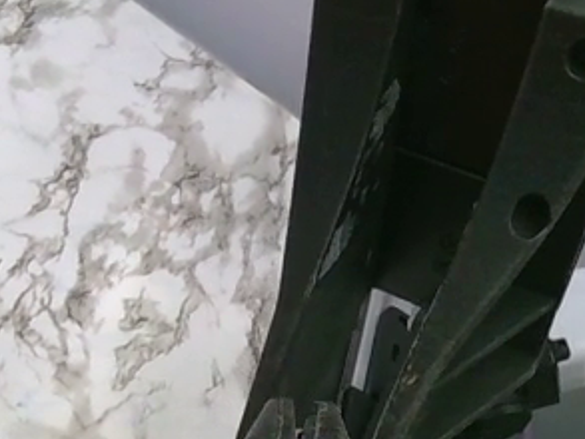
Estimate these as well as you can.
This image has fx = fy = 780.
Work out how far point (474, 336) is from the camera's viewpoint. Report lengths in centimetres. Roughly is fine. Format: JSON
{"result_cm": 18}
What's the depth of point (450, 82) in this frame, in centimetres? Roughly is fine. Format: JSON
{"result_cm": 18}
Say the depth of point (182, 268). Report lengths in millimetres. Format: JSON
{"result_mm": 529}
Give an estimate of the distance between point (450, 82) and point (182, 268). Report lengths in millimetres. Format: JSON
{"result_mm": 369}
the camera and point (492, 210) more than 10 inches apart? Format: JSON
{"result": false}
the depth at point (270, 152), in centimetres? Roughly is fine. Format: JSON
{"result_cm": 66}
